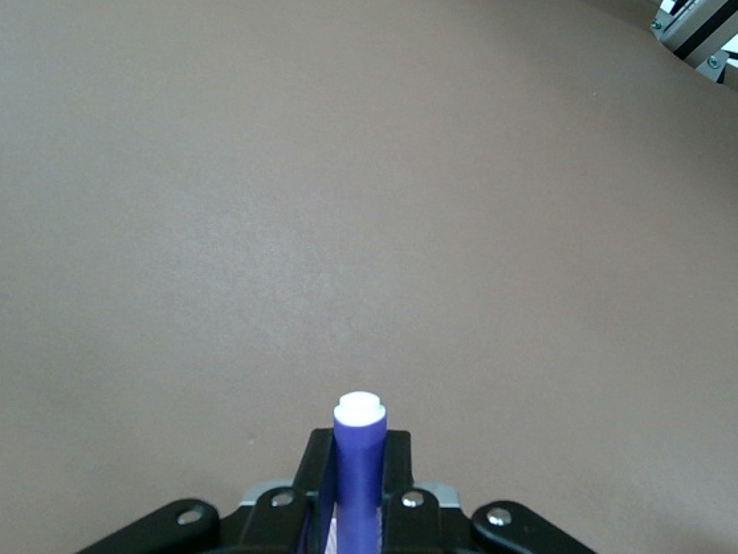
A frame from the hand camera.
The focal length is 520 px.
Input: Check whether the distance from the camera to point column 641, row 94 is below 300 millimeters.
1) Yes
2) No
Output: 2
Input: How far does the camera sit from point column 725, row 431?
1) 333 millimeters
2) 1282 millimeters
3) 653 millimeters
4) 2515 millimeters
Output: 1
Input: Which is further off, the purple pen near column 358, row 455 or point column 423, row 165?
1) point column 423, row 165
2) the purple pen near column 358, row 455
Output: 1
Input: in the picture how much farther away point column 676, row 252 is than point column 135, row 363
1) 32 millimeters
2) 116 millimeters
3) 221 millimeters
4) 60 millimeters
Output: 4
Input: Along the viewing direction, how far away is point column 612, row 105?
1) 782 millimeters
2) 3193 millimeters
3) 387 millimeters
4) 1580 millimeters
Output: 3
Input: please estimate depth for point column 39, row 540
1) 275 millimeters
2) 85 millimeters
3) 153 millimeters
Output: 1
